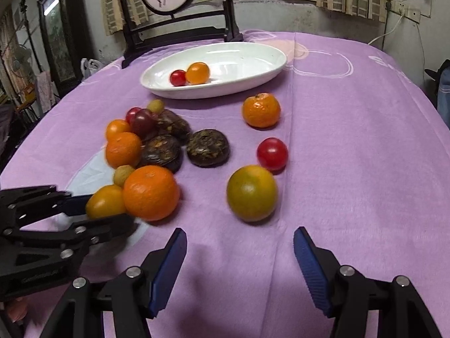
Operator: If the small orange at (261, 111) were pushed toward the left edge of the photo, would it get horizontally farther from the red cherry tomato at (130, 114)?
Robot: no
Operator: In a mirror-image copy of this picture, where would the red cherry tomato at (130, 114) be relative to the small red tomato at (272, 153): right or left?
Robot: right
